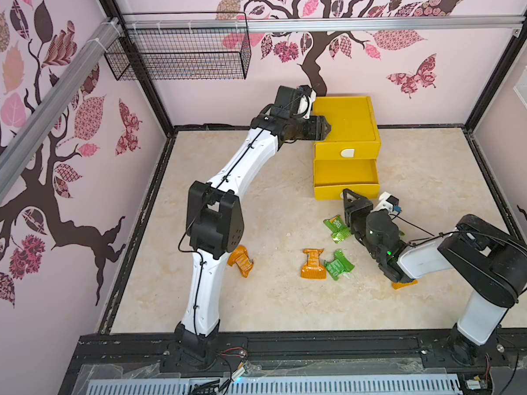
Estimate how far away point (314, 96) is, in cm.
87.4
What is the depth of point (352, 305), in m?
0.827
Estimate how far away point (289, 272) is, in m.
0.880
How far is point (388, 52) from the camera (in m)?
1.048
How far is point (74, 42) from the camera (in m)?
0.770
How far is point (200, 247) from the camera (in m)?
0.600
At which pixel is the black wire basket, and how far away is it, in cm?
(132, 54), 99.7 cm
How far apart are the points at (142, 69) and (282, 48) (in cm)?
46.5
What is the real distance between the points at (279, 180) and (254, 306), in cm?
40.4
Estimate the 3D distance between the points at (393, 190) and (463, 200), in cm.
22.0
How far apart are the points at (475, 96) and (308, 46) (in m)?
0.650
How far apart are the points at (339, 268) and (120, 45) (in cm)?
92.2
